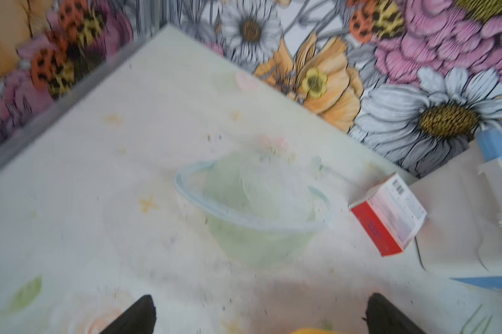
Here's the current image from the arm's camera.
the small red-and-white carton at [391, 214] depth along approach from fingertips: 26.9 cm
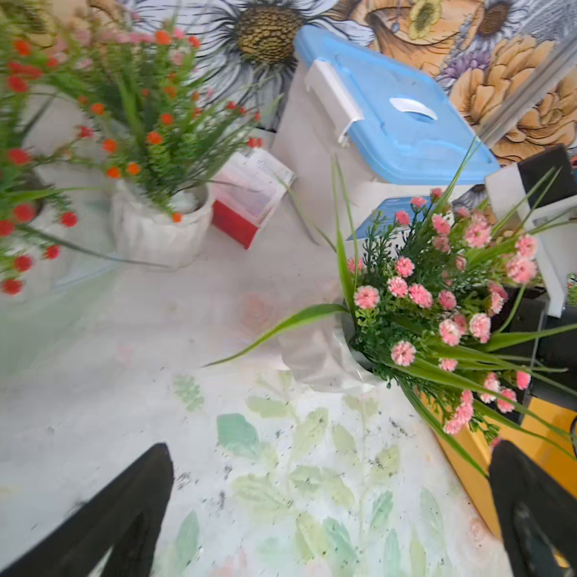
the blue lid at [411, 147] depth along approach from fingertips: 35.9 cm
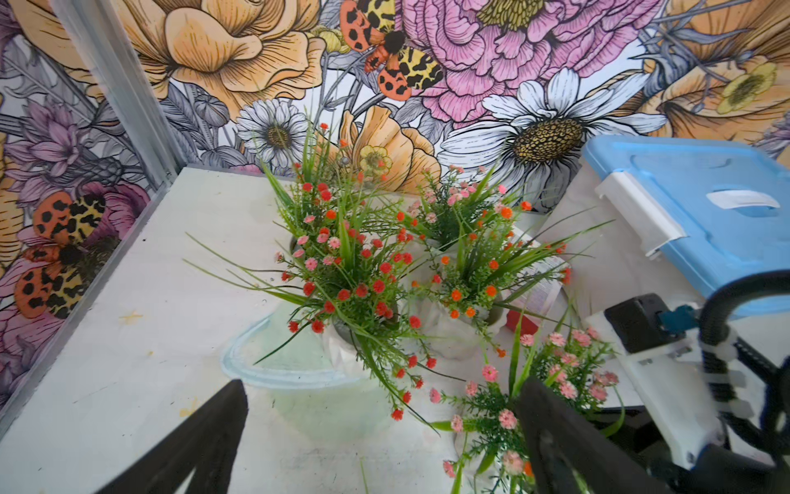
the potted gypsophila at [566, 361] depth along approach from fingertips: 8.9 cm
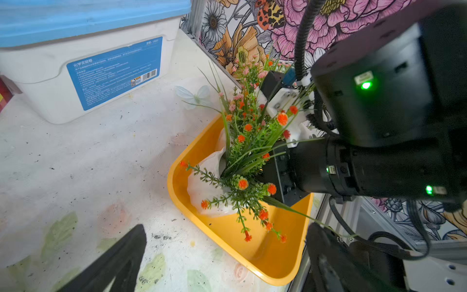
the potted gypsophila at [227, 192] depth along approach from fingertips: 8.7 cm
